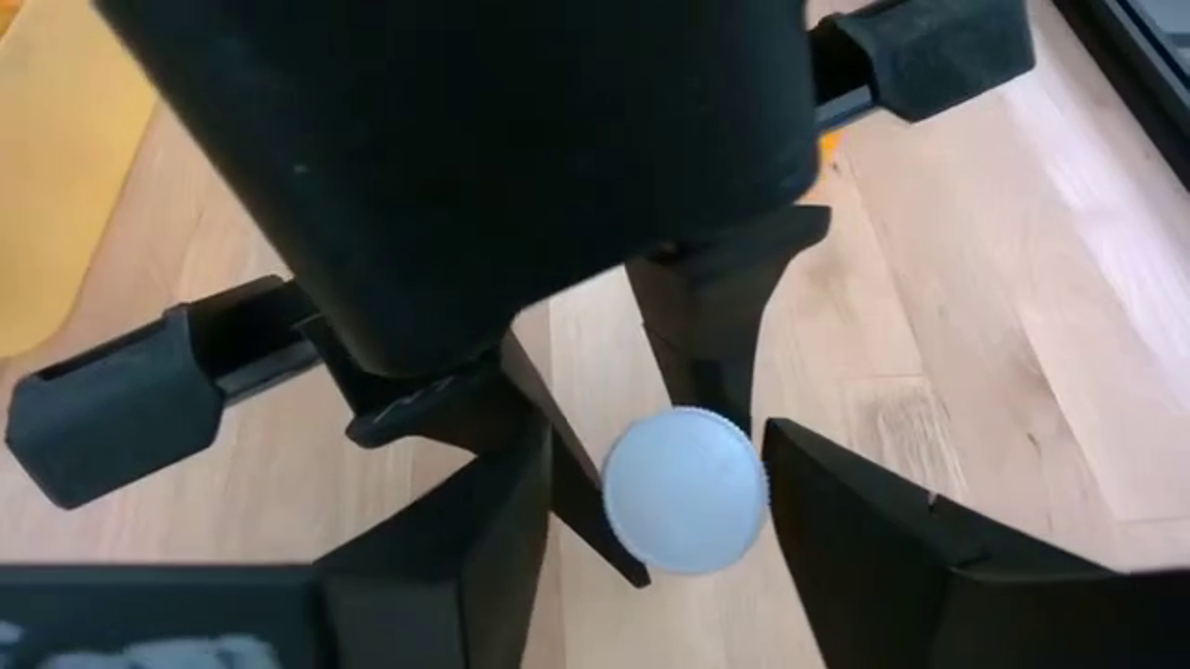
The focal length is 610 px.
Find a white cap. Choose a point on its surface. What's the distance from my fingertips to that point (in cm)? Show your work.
Where the fingertips would meet: pixel (656, 440), depth ≈ 10.9 cm
White cap: pixel (683, 472), depth ≈ 9.5 cm
Ahead = object depth - fingertip depth = 9.5 - 10.9 = -1.4 cm
Right of the fingertips ≈ 0.3 cm
Down from the fingertips ≈ 0.3 cm
Distance = √(ahead² + right² + down²) = √((-1.4)² + 0.3² + 0.3²) = 1.5 cm
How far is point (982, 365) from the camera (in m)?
0.228
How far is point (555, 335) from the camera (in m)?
0.224
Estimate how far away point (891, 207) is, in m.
0.265
